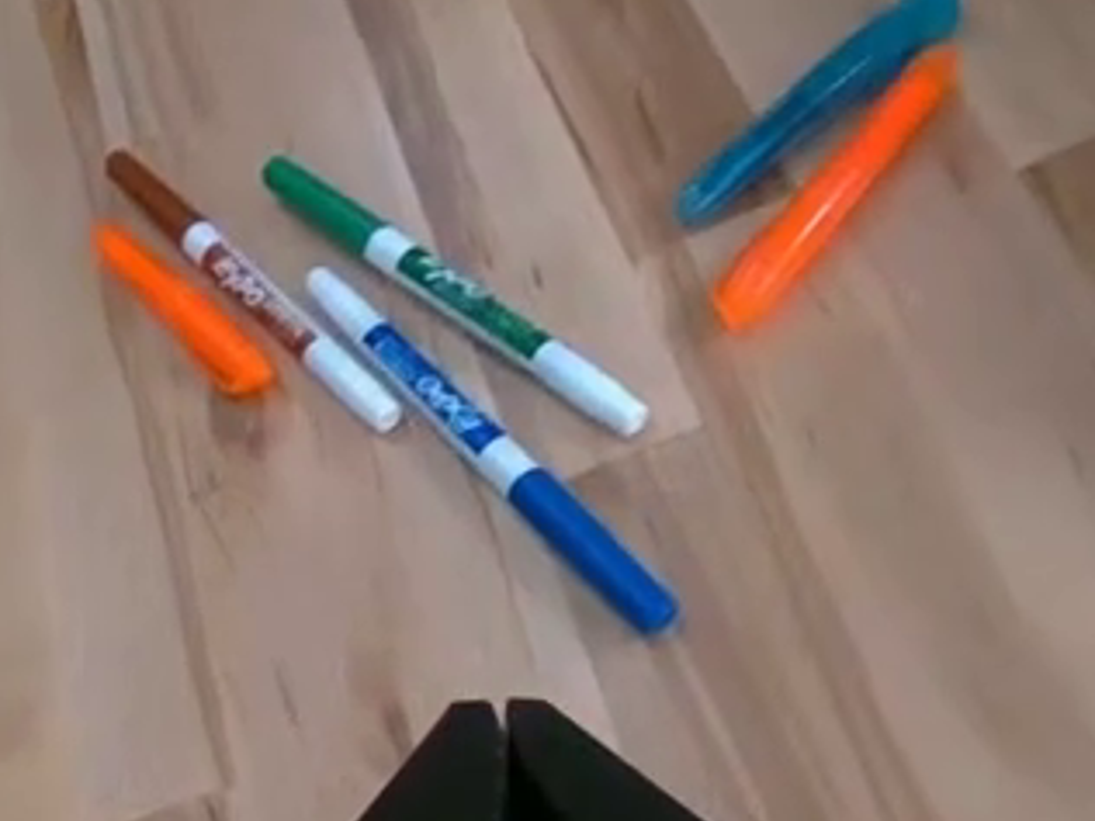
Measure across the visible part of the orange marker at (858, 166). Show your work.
Physical size ≈ 8.6 cm
Edge pixels: (722, 321), (954, 59)
Apparent size = √((954 - 722)² + (321 - 59)²) = 350 px
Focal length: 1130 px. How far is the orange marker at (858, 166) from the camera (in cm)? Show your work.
Distance = focal length × physical size / apparent size = 1130 × 8.6 / 350 = 27.8 cm
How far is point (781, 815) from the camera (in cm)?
22.5
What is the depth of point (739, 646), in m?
0.239
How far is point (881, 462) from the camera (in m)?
0.243
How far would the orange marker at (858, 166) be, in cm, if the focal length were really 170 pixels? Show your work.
Distance = focal length × physical size / apparent size = 170 × 8.6 / 350 = 4.2 cm
